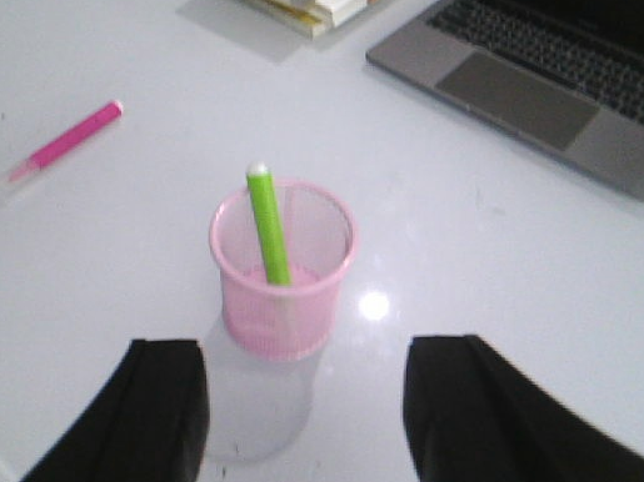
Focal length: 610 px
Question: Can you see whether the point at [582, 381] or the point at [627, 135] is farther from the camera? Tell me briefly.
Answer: The point at [627, 135], by depth.

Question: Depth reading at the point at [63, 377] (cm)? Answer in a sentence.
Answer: Its depth is about 40.6 centimeters.

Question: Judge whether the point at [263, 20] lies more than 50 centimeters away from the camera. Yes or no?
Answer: yes

